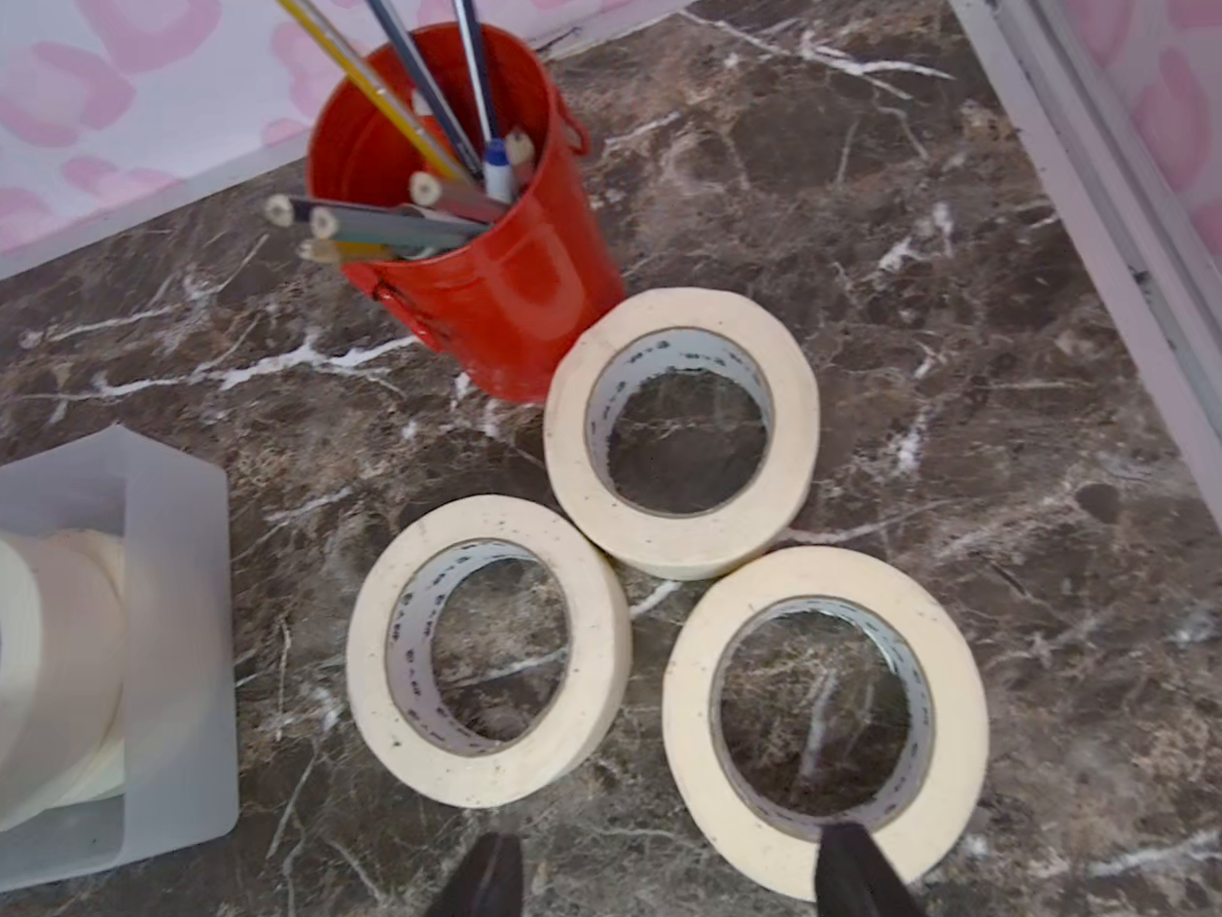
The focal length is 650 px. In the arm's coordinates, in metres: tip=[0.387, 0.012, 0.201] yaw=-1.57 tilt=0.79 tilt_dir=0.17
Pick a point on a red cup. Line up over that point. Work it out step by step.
Red cup: pixel (501, 299)
Where the gripper would land: (727, 787)
Error right in the image: about -0.076 m
Error up in the image: about 0.161 m
Image right, in the arm's axes = (cos(yaw), sin(yaw)) = (cos(-1.57), sin(-1.57)) = (0.001, -1.000)
Image up, in the arm's axes = (-sin(yaw), cos(yaw)) = (1.000, 0.001)
Move = error right * image right + error up * image up = -0.076 * (0.001, -1.000) + 0.161 * (1.000, 0.001) = (0.161, 0.076) m
Target = tip + move = (0.387, 0.012) + (0.161, 0.076) = (0.548, 0.088) m
Length of the move = sqrt(0.161^2 + 0.076^2) = 0.178 m
Lined up to begin with (within 0.02 m)? 0.178 >= 0.02, so no
